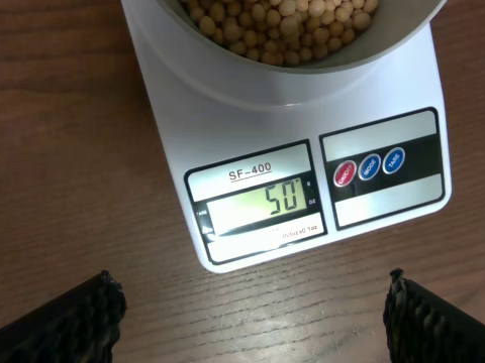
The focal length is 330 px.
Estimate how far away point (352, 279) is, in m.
0.21
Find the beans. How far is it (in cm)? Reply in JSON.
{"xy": [285, 25], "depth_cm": 13.4}
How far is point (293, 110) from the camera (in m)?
0.17
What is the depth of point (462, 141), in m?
0.20
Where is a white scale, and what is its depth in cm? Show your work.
Location: (185, 132)
Edge pixels: (161, 137), (447, 126)
Apparent span = √((447 − 161)² + (137 − 126)²) = 286 px
True span ≈ 15.5 cm
Depth = focal length × true span / apparent span = 330 × 15.5 / 286 = 17.9 cm
